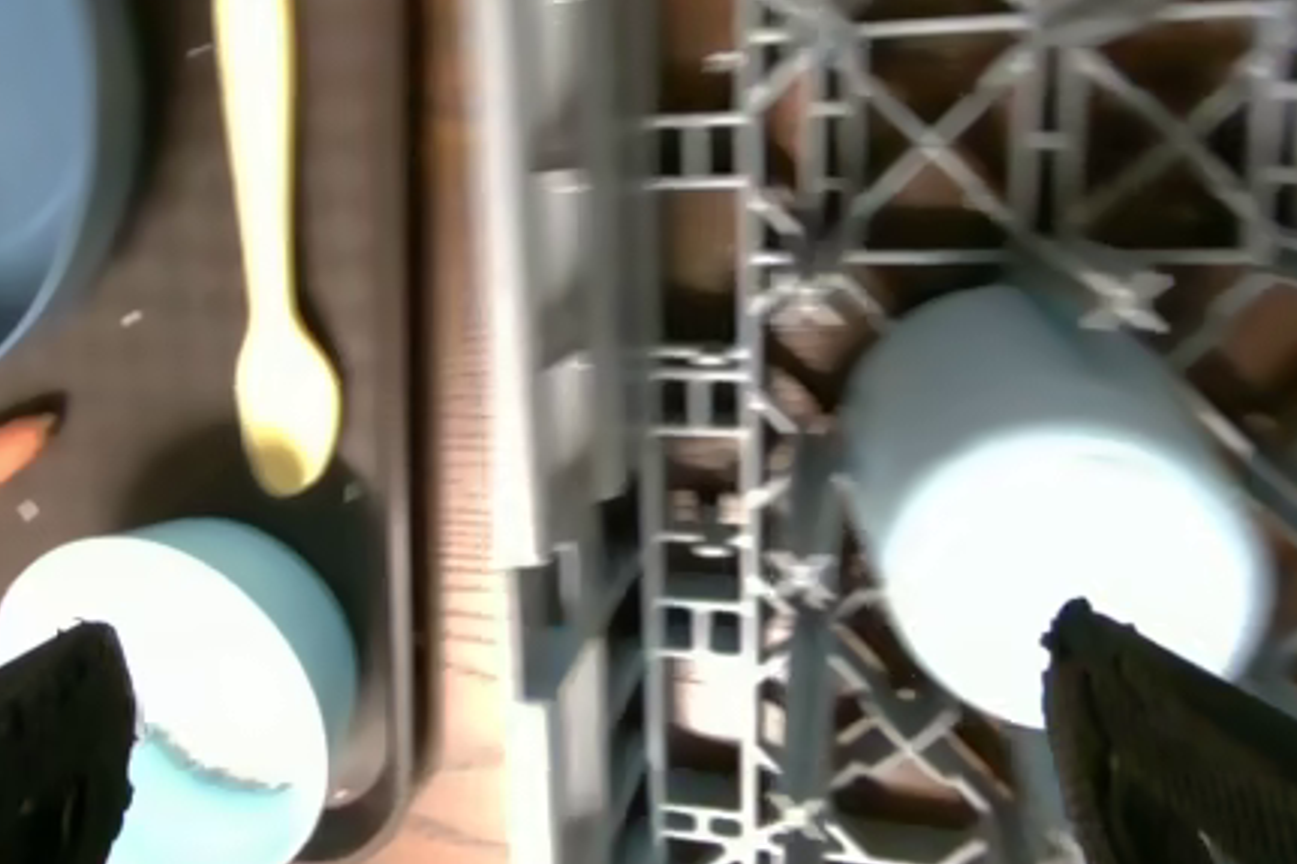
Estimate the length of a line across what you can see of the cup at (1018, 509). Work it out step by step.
Physical span: about 5.7 cm
Opposite edges: (872, 562), (1207, 443)
Span in pixels = sqrt((1207 - 872)^2 + (562 - 443)^2) = 356 px
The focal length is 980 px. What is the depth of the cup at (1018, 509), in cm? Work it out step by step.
Distance = focal length * physical span / span in pixels = 980 * 5.7 / 356 = 15.7 cm
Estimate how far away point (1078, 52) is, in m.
0.22
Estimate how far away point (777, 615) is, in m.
0.28
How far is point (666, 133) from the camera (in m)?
0.26
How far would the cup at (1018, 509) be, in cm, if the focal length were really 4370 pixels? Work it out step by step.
Distance = focal length * physical span / span in pixels = 4370 * 5.7 / 356 = 70.0 cm
